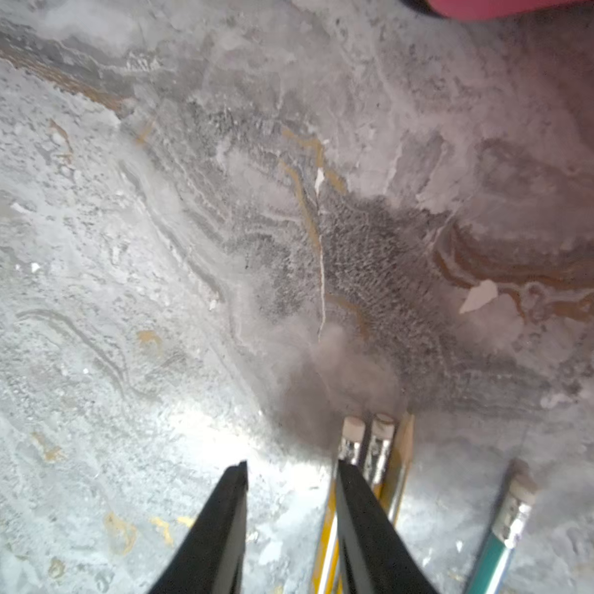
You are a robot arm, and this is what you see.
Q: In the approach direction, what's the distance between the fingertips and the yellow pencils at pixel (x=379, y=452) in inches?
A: 0.7 inches
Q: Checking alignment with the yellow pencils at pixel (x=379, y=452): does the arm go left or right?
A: Right
